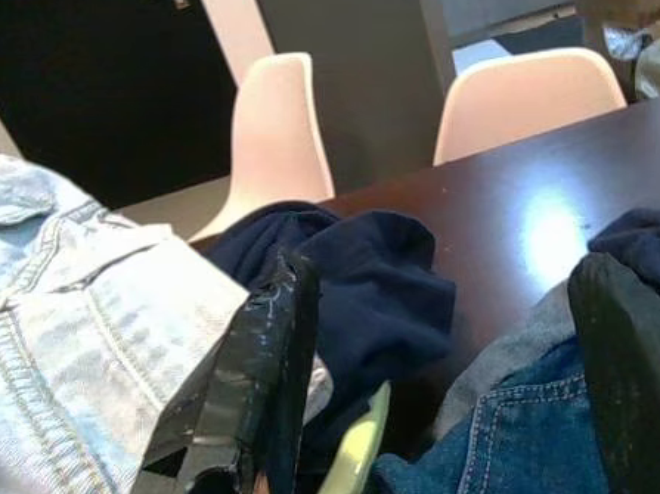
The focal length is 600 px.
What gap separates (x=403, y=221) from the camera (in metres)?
0.340

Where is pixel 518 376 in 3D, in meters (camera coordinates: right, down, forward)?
(0.076, 0.052, 0.239)

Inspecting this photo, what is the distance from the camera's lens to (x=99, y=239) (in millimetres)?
304

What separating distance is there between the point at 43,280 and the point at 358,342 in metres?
0.155

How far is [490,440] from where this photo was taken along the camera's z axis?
0.215 meters

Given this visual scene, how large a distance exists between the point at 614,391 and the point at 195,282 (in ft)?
0.504

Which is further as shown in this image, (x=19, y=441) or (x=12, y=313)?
(x=12, y=313)

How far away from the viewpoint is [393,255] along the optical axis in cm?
31.7

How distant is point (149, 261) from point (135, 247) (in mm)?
36

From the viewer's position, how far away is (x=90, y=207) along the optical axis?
0.393m

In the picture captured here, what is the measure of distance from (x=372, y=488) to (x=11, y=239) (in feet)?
0.796

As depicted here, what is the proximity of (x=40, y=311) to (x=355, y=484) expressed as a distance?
0.139 meters

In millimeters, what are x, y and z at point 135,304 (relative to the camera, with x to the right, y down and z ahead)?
(-68, 20, 218)

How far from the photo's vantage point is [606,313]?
8.8 centimetres

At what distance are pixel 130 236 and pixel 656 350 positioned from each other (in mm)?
260

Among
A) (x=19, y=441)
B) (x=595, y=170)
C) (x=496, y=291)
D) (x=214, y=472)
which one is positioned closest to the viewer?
(x=214, y=472)

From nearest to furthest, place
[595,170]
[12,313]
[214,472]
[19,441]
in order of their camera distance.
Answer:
[214,472], [19,441], [12,313], [595,170]

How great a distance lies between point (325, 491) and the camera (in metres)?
0.214

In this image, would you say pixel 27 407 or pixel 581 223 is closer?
pixel 27 407

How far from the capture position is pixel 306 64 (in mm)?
1121

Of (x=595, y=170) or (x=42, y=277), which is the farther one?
(x=595, y=170)

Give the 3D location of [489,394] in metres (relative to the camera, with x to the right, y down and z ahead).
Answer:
(0.062, 0.057, 0.232)

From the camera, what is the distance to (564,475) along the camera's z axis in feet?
0.671
